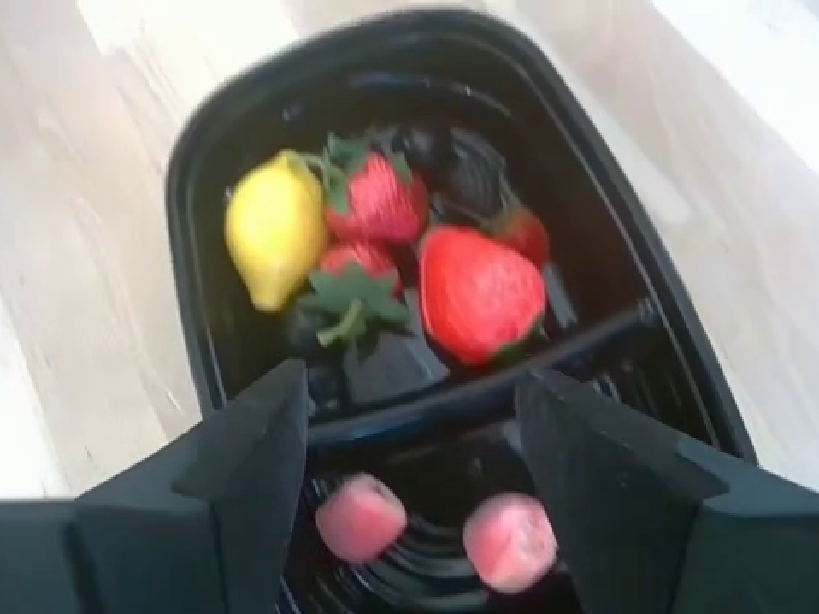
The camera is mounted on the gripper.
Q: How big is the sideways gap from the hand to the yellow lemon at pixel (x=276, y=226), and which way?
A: Roughly 1.7 inches left.
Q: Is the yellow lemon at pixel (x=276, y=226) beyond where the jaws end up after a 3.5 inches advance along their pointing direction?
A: yes
